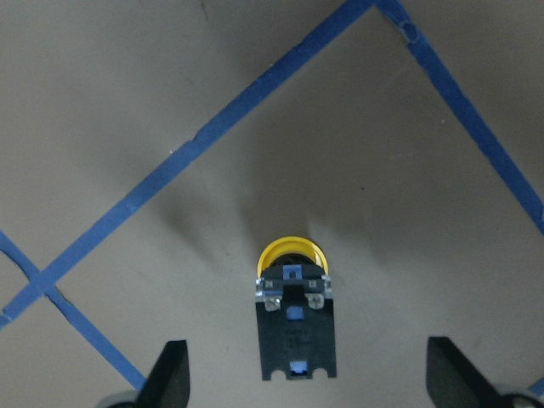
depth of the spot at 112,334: 22.9 cm
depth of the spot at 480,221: 21.3 cm
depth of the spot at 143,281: 22.2 cm
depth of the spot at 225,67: 19.9 cm
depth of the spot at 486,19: 19.3 cm
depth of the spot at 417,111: 20.2 cm
